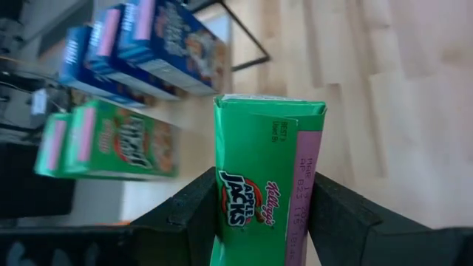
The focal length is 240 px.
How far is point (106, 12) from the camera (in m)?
0.260
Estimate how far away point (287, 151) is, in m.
0.082
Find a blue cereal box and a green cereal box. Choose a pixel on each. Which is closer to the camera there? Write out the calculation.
Blue cereal box: at (168, 44), depth ≈ 23.8 cm
Green cereal box: at (268, 125), depth ≈ 8.1 cm
Depths: 8.1 < 23.8
Answer: green cereal box
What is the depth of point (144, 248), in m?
0.039
